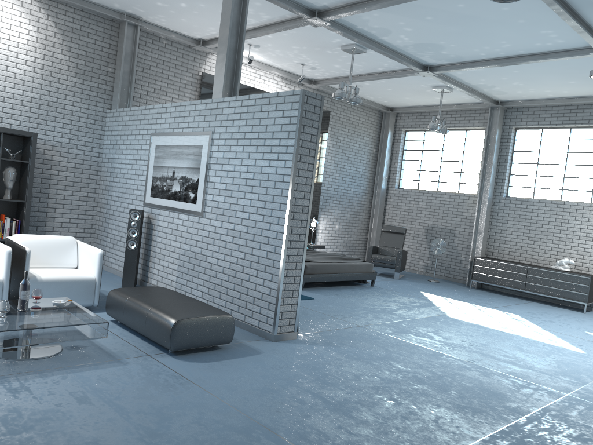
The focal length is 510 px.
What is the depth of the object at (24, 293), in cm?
409.6
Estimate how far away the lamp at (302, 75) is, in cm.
984.5
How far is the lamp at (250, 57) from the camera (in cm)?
894.4
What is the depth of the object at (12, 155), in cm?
697.9
